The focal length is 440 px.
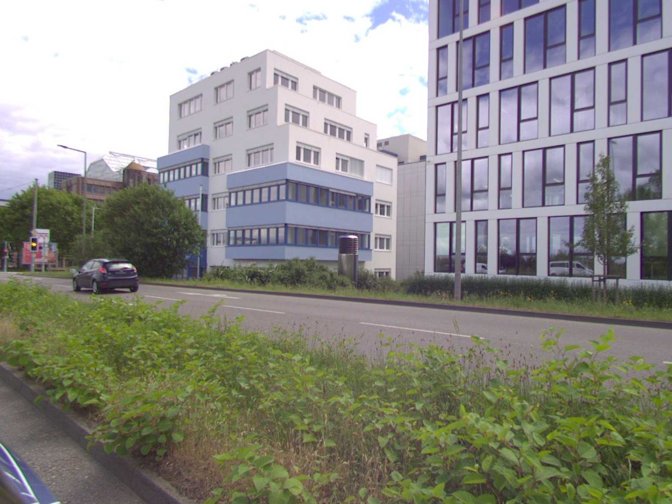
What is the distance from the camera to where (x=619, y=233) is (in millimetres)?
16109

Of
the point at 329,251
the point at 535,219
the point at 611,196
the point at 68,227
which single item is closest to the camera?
the point at 611,196

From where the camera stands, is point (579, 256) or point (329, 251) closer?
point (579, 256)

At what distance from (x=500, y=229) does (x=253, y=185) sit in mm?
23831

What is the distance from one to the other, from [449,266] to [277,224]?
56.0 ft

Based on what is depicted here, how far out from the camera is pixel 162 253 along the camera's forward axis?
27.4 meters

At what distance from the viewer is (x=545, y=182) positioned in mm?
22073

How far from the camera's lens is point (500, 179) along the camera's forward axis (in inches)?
938

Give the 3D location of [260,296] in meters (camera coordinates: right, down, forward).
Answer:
(-2.98, 1.73, 17.77)

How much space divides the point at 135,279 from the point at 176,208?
10.0 meters

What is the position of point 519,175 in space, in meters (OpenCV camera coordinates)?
(9.78, -3.96, 22.74)

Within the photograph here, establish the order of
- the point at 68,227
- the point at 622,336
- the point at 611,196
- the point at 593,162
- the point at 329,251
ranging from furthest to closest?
the point at 68,227, the point at 329,251, the point at 593,162, the point at 611,196, the point at 622,336

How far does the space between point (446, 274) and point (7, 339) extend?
2213 centimetres

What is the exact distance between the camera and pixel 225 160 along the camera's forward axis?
45.4 meters

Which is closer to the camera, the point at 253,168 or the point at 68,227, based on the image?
the point at 253,168

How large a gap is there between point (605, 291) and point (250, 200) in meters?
30.9

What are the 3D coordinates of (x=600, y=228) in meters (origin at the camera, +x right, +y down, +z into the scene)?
(10.00, -0.85, 15.95)

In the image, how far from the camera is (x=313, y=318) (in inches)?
423

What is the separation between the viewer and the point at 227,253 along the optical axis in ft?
140

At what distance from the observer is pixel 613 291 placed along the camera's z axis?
18.7 m

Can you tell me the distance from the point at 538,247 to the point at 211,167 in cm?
3528

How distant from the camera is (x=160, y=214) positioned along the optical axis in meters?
27.1

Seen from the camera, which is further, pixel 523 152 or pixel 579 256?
pixel 523 152
